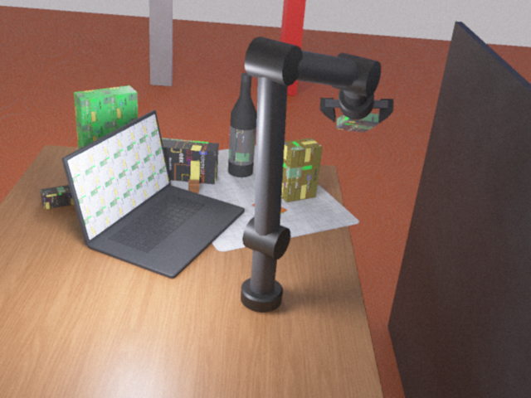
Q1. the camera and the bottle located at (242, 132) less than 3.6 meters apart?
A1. Yes

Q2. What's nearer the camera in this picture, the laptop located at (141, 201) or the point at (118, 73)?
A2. That's the laptop located at (141, 201).

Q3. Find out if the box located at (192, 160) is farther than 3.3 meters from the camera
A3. No

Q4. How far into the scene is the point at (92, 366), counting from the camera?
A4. 1.14 meters, roughly.

